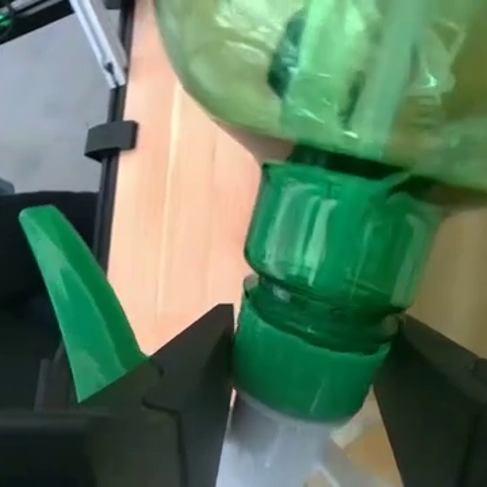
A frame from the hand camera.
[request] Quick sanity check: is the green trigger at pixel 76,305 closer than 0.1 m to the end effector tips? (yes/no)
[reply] Yes
